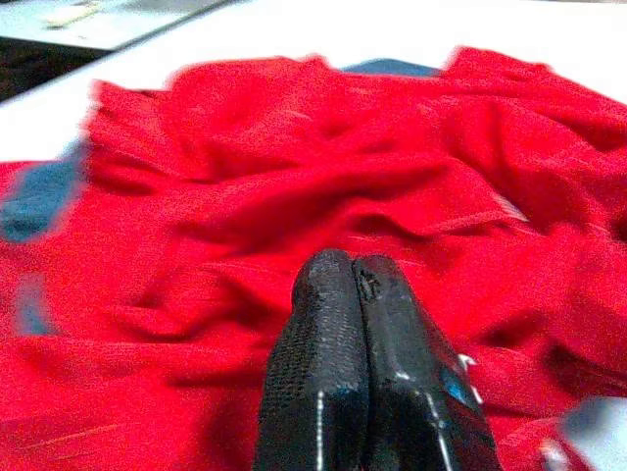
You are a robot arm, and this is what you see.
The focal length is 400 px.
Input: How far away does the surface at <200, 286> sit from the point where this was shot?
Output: 14 cm
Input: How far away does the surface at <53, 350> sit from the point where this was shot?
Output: 14 cm
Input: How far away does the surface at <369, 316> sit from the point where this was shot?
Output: 7 cm
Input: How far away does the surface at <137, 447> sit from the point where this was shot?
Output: 11 cm
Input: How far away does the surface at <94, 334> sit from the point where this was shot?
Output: 14 cm
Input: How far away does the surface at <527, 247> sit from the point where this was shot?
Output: 14 cm
